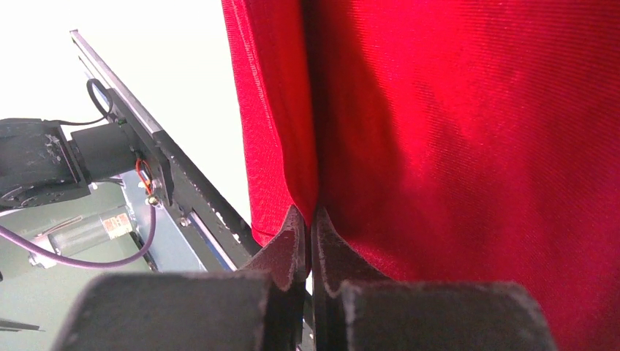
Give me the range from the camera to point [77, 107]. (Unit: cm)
60.9cm.
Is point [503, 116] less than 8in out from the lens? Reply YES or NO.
YES.
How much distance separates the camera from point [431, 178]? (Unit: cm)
10.8cm.
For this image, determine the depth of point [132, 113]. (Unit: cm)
38.8cm.
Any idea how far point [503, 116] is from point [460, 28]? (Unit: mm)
26mm.
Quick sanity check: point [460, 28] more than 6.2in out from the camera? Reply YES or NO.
NO.
